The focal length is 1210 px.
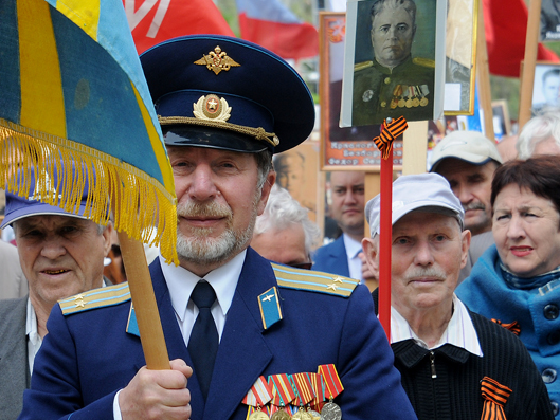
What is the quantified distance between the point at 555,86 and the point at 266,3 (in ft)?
11.6

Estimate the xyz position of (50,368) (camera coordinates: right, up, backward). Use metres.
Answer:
(-0.52, -0.36, -2.69)

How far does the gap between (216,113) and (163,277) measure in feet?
1.30

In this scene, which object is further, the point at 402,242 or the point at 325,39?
the point at 325,39

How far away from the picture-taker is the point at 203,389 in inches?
103

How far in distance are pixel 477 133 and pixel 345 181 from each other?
3.38 ft

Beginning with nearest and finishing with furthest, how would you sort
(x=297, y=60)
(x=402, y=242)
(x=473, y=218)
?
(x=402, y=242), (x=473, y=218), (x=297, y=60)

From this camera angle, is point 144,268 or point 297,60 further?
point 297,60

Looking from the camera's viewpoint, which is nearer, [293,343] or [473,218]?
[293,343]

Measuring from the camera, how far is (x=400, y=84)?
377 centimetres

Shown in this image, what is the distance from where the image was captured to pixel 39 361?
107 inches

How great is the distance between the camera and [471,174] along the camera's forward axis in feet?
18.2

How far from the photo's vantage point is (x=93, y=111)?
7.39ft

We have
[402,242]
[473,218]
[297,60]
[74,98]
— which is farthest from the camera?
[297,60]

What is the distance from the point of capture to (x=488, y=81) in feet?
19.6

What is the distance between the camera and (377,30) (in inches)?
149

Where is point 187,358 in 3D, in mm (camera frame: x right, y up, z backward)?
(-203, -326, -2642)

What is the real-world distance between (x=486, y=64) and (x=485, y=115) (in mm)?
290

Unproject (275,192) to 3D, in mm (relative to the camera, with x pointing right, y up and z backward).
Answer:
(-19, 77, -5254)

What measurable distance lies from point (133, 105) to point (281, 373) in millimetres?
729

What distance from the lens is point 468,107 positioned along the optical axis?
410 cm

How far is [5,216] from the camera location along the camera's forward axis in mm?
3819

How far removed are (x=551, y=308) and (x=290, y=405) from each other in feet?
5.67
